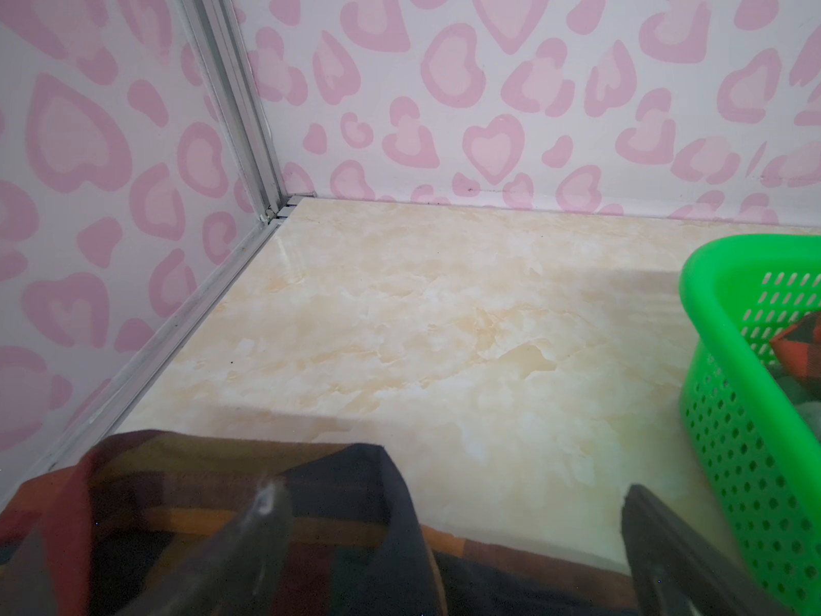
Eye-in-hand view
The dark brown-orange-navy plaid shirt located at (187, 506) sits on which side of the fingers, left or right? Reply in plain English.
Relative to the end effector, the dark brown-orange-navy plaid shirt located at (187, 506) falls on the left.
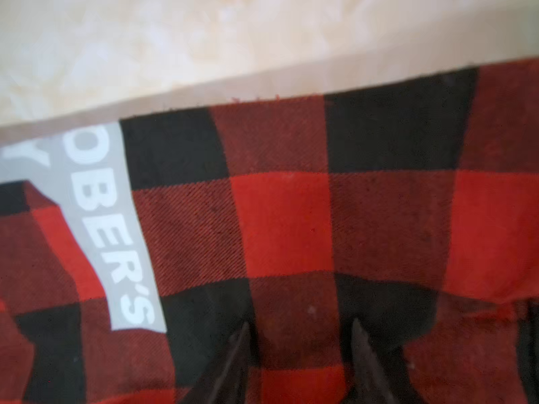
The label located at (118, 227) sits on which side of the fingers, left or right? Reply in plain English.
Relative to the end effector, the label located at (118, 227) falls on the left.
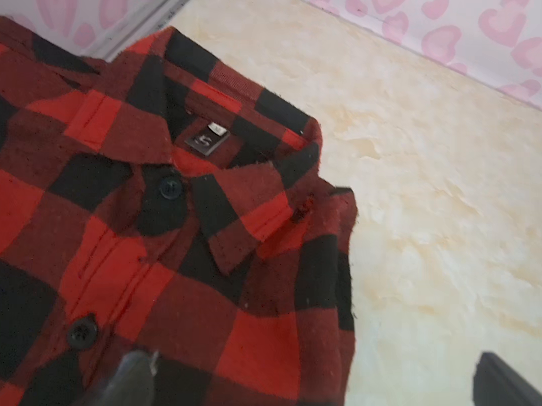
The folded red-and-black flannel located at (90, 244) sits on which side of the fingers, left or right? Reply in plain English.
Relative to the end effector, the folded red-and-black flannel located at (90, 244) falls on the left.
